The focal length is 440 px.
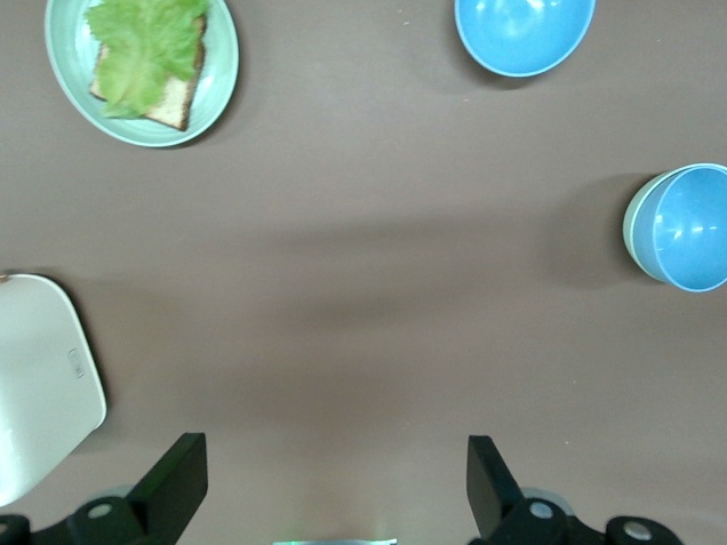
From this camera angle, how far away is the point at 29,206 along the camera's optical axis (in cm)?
54.3

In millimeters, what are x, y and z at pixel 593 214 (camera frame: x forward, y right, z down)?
(533, 279, -71)

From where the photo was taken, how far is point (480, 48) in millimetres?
464

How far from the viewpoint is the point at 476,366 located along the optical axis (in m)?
0.593

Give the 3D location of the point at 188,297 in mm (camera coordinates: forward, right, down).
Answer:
(568, -225, 32)

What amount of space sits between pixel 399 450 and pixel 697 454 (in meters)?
0.430

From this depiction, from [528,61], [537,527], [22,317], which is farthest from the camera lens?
[22,317]

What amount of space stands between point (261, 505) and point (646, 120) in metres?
0.733

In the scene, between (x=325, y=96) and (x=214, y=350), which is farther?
(x=214, y=350)

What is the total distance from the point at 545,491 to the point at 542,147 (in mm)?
493

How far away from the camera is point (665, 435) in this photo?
618 mm

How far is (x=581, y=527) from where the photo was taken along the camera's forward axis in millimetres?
104

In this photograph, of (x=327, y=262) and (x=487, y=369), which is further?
(x=487, y=369)

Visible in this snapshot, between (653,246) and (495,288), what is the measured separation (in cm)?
17.7

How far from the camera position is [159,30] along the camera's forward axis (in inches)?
18.20

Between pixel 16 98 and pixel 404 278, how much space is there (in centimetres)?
49.6

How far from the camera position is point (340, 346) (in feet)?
1.926

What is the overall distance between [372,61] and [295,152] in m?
0.132

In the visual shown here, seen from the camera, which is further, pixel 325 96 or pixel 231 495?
pixel 231 495

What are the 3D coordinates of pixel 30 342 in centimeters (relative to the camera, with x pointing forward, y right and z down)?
(49.3, -37.3, 7.8)

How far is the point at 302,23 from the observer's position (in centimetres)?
48.2

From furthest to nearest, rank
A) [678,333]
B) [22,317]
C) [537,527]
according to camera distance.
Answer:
1. [678,333]
2. [22,317]
3. [537,527]

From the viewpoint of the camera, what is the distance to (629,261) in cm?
54.9
